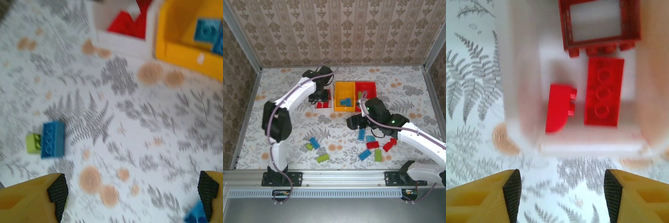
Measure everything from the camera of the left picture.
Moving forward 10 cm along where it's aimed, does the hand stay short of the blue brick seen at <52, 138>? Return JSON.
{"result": true}
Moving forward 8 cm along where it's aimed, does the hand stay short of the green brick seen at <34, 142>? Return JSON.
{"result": true}
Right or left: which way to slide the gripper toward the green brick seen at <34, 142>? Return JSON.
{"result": "left"}
